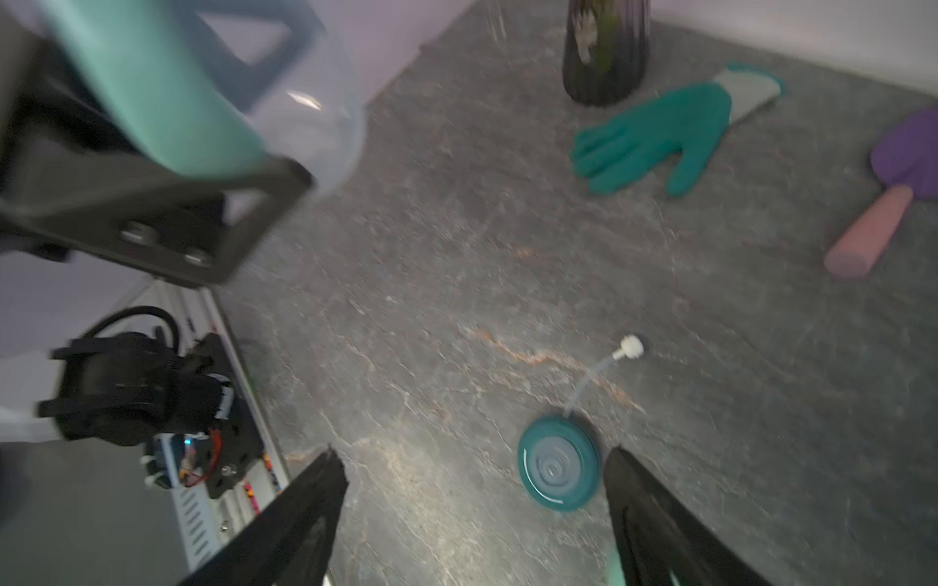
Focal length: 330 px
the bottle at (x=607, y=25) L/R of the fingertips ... right
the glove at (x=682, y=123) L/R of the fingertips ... right
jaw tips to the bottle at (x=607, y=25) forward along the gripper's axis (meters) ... 0.369
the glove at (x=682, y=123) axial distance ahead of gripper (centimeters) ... 33.9
